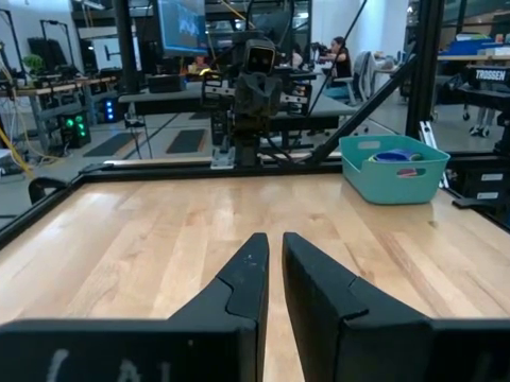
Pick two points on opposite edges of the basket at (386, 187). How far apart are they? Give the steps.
Physical size ≈ 18.0 cm
Edges: (342, 170), (443, 170)
Apparent size = 443 − 342 = 101 px
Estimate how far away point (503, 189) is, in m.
0.745
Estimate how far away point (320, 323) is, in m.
0.070
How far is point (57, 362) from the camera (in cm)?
3.6
